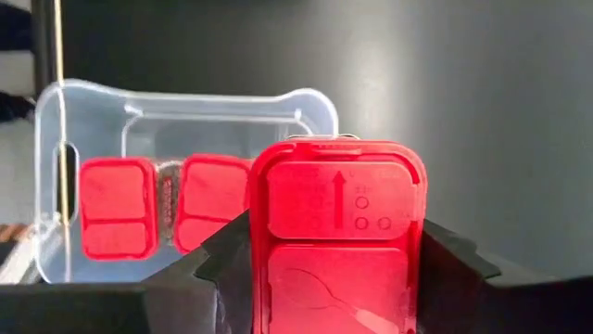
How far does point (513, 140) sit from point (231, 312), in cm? 31.7 centimeters.
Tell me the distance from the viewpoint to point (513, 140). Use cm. 28.8 centimeters.
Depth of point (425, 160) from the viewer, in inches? 11.3 inches.
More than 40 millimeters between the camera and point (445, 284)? Yes.
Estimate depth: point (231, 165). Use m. 0.193 meters.
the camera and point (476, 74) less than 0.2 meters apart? No.
